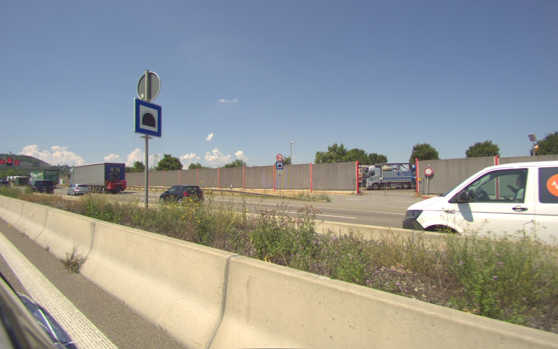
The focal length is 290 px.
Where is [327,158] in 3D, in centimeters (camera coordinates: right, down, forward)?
(866, -232, 4792)

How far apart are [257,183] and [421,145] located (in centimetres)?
5229

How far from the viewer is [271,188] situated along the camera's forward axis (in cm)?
3927

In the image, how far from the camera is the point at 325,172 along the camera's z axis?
33.6 metres

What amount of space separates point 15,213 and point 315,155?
44.7 m

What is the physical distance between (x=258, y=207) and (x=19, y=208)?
11844mm

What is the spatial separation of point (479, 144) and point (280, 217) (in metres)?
69.7

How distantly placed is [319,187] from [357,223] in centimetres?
2286

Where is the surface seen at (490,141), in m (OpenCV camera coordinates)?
(48.67, -7.12, 65.48)

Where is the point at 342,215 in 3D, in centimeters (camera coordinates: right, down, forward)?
(338, 203, 1439)

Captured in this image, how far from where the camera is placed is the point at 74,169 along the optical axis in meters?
46.5

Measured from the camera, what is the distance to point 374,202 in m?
23.7

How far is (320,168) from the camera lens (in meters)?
34.1

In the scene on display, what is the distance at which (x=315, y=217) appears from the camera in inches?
533

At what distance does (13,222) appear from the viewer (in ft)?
29.8

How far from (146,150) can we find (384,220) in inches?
395

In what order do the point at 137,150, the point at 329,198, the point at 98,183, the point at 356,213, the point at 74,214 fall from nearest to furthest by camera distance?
the point at 137,150, the point at 74,214, the point at 356,213, the point at 329,198, the point at 98,183

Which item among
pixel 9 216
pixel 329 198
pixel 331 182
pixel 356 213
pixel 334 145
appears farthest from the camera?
pixel 334 145

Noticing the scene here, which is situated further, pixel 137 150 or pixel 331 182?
pixel 331 182

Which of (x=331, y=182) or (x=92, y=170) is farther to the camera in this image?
(x=92, y=170)

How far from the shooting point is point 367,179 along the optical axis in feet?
144

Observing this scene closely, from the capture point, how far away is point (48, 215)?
6.87 meters

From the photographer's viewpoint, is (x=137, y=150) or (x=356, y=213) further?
(x=356, y=213)
